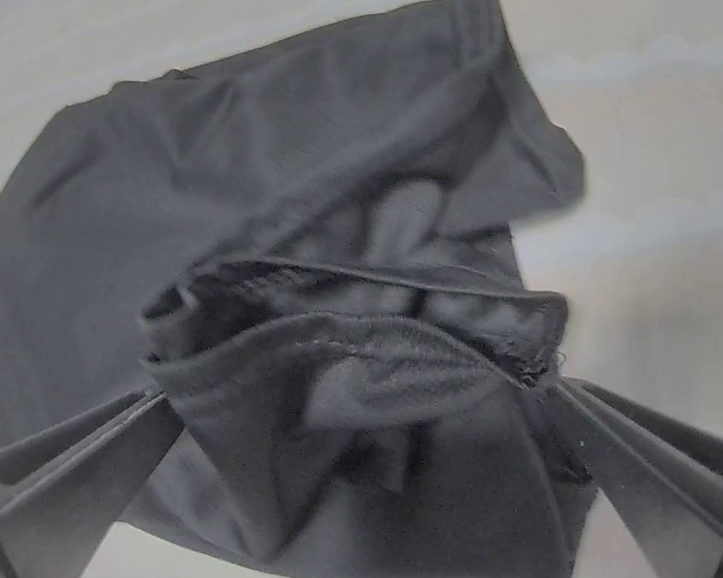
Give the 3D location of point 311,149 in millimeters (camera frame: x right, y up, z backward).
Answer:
(-19, 53, -144)

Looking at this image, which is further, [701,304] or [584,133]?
[584,133]

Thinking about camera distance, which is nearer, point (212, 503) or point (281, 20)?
point (212, 503)

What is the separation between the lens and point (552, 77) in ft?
0.463

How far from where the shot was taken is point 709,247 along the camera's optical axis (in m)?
0.110

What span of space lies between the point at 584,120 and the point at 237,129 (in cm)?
14.7

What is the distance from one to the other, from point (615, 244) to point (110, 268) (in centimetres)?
20.1

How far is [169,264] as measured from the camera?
14.9 centimetres

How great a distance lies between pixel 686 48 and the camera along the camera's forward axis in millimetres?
124

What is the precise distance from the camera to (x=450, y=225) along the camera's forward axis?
0.428 feet

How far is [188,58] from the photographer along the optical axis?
0.683 ft

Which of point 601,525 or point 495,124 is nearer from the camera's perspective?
point 601,525

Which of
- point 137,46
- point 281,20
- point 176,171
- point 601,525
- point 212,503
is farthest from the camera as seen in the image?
point 137,46

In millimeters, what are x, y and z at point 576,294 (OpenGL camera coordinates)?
(70, -4, -122)

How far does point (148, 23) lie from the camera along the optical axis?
0.241 m

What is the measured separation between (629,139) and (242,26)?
22.3 cm

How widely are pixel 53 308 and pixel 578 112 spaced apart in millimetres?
250

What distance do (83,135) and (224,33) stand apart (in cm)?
10.9

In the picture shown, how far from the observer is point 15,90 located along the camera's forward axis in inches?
11.28

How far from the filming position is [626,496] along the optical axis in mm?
68

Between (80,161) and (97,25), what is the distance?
23.0 cm

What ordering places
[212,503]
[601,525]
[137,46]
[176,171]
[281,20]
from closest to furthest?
[601,525], [212,503], [176,171], [281,20], [137,46]

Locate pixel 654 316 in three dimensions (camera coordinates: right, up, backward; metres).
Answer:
(0.094, -0.013, -0.112)
